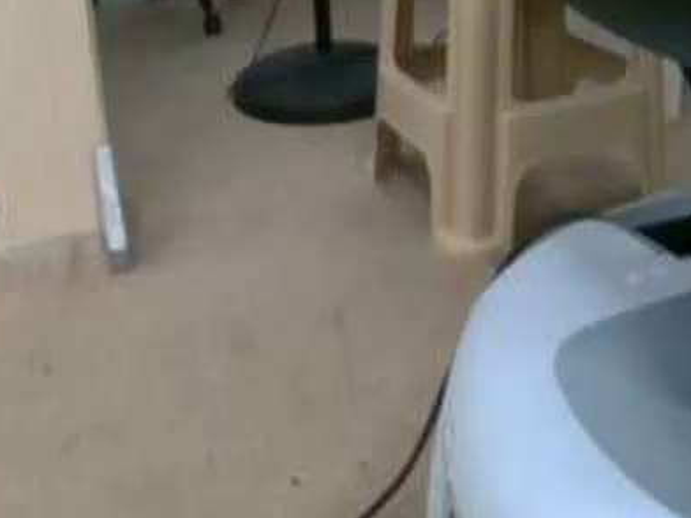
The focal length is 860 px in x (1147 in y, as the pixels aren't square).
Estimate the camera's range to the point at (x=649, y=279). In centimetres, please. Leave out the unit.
55.3
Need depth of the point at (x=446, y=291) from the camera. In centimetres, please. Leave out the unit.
109.3
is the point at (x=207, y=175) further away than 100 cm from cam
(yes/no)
Yes
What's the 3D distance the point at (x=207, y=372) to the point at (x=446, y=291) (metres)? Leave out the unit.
0.316
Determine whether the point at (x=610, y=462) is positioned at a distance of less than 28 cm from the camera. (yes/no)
No
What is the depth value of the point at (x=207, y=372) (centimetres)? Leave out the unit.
97.8
